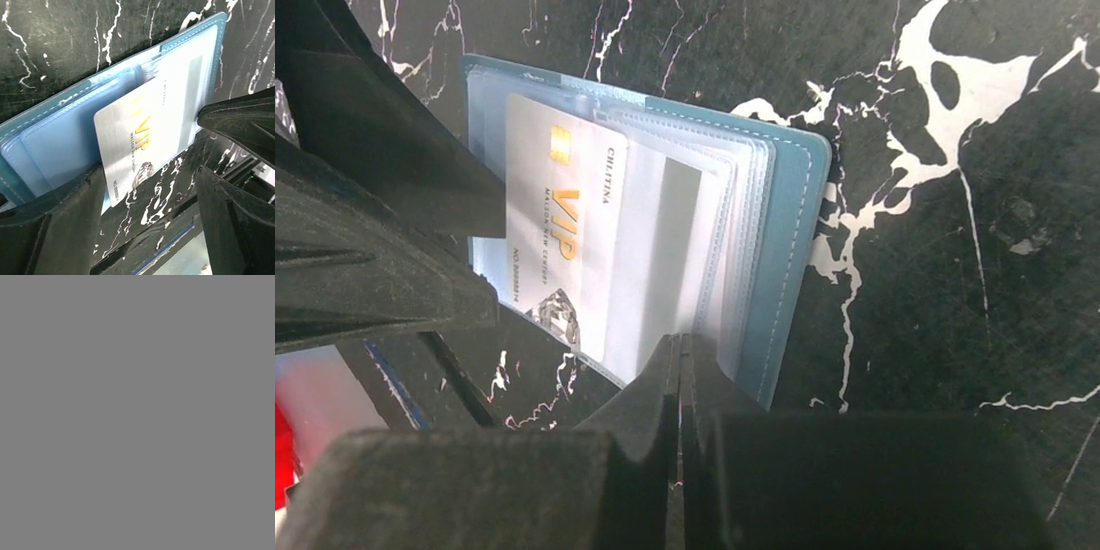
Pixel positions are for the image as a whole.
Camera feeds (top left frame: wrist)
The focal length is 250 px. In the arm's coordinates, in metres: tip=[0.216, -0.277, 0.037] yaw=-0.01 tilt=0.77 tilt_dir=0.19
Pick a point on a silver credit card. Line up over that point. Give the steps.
Silver credit card: pixel (144, 134)
Where the gripper would land: (134, 157)
Error right in the image ≈ 0.008 m
Error up in the image ≈ 0.014 m
Image right, in the arm's axes = (cos(yaw), sin(yaw)) = (cos(-0.01), sin(-0.01)) = (1.000, -0.010)
Image up, in the arm's axes = (-sin(yaw), cos(yaw)) = (0.010, 1.000)
Move = error right · image right + error up · image up = 0.008 · (1.000, -0.010) + 0.014 · (0.010, 1.000) = (0.008, 0.014) m
New position = tip + move = (0.216, -0.277) + (0.008, 0.014) = (0.224, -0.263) m
Length of the move = √(0.008² + 0.014²) = 0.016 m
Already lined up (within 0.02 m)? 0.016 < 0.02, so yes
